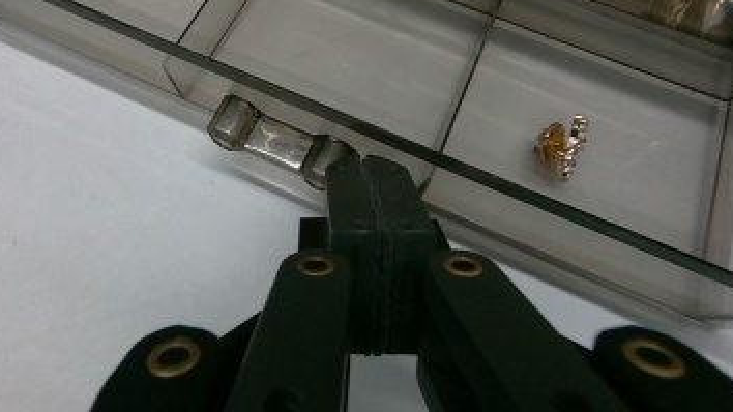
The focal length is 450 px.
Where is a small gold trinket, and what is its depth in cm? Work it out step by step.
Pixel: (562, 145)
Edges: (539, 135), (578, 150)
Size in the image = sqrt((578 - 539)**2 + (150 - 135)**2) = 42 px
Actual size ~ 1.1 cm
Depth = focal length * actual size / size in the image = 450 * 1.1 / 42 = 11.8 cm
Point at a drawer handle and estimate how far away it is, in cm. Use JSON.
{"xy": [276, 137], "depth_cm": 9.7}
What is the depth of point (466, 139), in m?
0.127
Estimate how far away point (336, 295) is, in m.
0.064
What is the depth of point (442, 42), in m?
0.139
